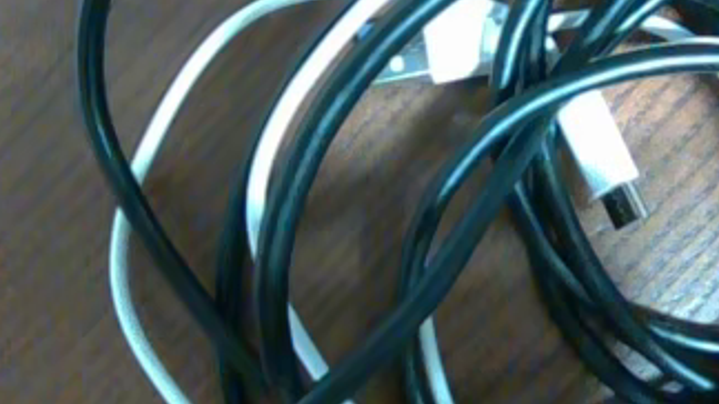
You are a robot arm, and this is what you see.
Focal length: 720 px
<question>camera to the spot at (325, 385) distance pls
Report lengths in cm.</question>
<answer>Approximately 9.2 centimeters</answer>
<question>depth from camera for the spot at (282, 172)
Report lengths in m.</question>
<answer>Approximately 0.114 meters</answer>
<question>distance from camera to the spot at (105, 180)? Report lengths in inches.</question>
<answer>Approximately 5.8 inches</answer>
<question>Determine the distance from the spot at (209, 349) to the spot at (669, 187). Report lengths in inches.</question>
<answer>Approximately 3.6 inches</answer>
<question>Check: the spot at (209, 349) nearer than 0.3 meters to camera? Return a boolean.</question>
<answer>True</answer>
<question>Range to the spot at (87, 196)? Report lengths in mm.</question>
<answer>Approximately 147 millimeters</answer>
